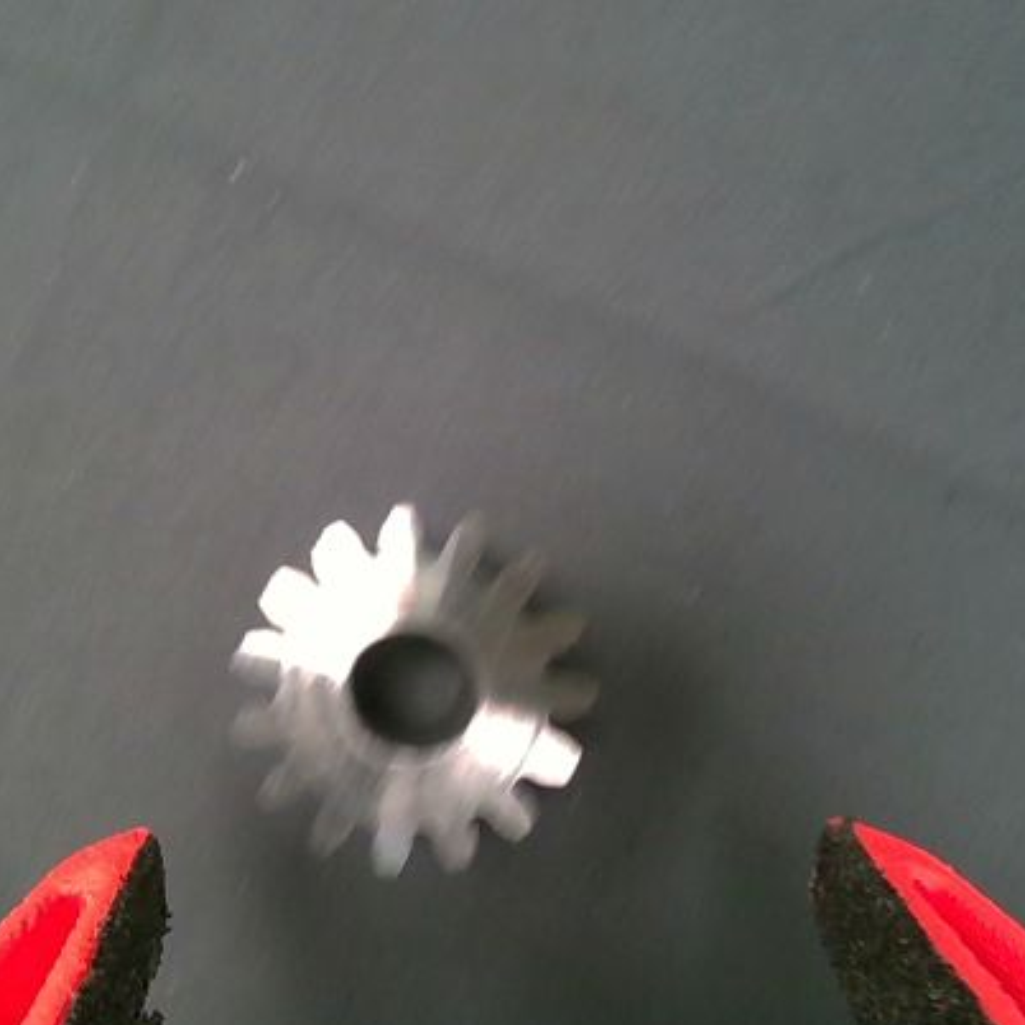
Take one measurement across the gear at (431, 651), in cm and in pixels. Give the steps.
Actual size: about 3.8 cm
Opposite edges: (355, 827), (483, 532)
Size in the image = sqrt((483 - 355)^2 + (827 - 532)^2) = 322 px
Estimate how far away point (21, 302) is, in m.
0.136
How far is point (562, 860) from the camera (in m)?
0.140
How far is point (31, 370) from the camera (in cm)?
13.6
